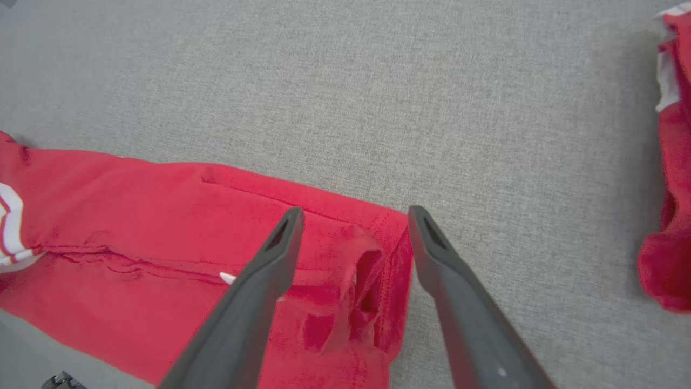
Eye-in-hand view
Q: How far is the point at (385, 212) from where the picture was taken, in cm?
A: Maybe 14.9 centimeters.
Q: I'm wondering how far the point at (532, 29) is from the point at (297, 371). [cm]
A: Around 25.8 centimeters.
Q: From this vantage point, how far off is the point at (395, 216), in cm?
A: It's roughly 14.6 centimeters from the lens.
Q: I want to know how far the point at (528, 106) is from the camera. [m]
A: That's 0.161 meters.
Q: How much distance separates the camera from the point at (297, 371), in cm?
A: Close to 13.9 centimeters.
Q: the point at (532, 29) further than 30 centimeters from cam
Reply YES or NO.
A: NO.
